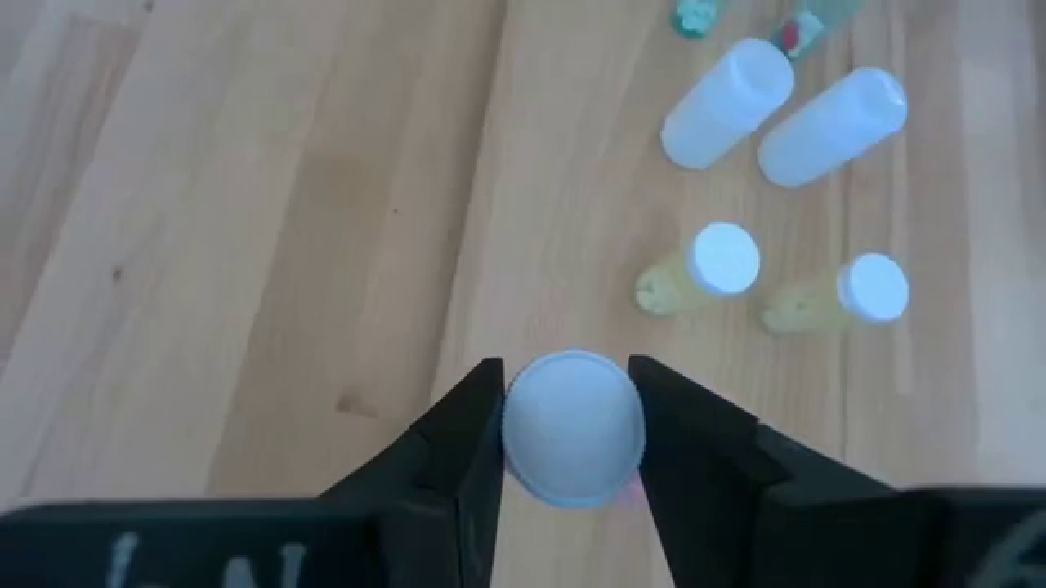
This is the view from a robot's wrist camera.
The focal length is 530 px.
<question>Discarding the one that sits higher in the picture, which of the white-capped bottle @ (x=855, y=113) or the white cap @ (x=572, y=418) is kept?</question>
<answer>the white cap</answer>
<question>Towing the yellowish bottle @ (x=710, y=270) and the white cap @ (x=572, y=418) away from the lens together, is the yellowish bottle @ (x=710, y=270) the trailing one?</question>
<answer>no</answer>
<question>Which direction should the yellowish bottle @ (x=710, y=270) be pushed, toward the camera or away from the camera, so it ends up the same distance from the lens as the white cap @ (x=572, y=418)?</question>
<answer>toward the camera</answer>
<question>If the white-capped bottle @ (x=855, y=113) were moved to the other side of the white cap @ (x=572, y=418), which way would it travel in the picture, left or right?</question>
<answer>left</answer>
